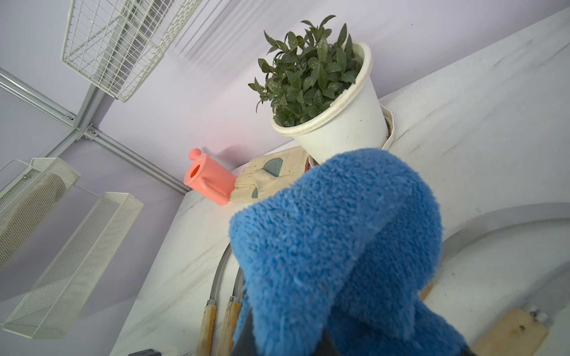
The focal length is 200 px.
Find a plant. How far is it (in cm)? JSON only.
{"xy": [315, 68], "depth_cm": 24.7}
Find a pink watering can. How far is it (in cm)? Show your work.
Pixel: (208, 178)
Opposite edges: (190, 165), (232, 190)
Size in the image = sqrt((232 - 190)**2 + (190 - 165)**2) = 49 px
Real size ~ 12.8 cm
Depth = focal length * real size / size in the image = 200 * 12.8 / 49 = 52.2 cm
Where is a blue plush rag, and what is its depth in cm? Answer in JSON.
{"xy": [337, 245], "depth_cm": 6.0}
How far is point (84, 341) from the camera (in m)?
0.556
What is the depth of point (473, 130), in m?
0.263
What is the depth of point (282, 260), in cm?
6.0
